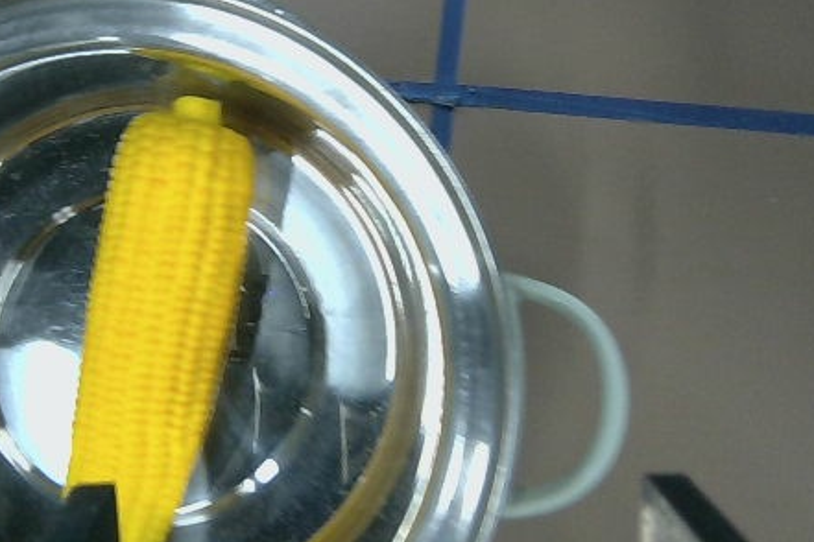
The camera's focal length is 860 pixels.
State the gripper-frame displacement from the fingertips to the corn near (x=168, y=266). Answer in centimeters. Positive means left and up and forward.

[5.8, 2.2, 11.7]

